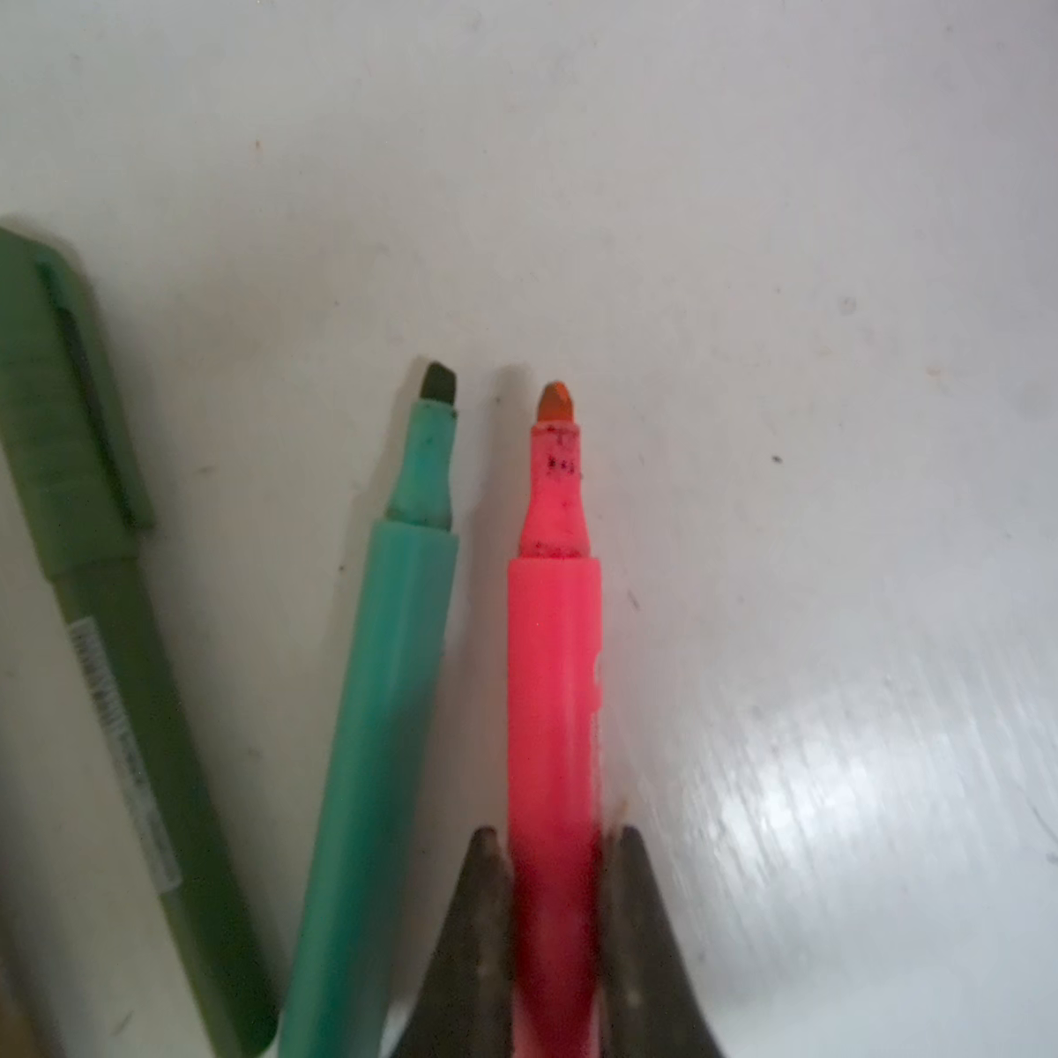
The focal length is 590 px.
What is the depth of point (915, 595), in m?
0.104
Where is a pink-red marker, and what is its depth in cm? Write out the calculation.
Pixel: (555, 575)
Edges: (508, 720), (596, 720)
Size in pixels = 596 - 508 = 88 px
True size ≈ 1.3 cm
Distance from the camera = focal length × true size / size in pixels = 590 × 1.3 / 88 = 8.7 cm
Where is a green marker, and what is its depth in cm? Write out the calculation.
Pixel: (344, 957)
Edges: (340, 707), (429, 723)
Size in pixels = √((429 - 340)² + (723 - 707)²) = 90 px
True size ≈ 1.5 cm
Distance from the camera = focal length × true size / size in pixels = 590 × 1.5 / 90 = 9.8 cm
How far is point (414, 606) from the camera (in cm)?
9.5
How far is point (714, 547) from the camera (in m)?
0.105
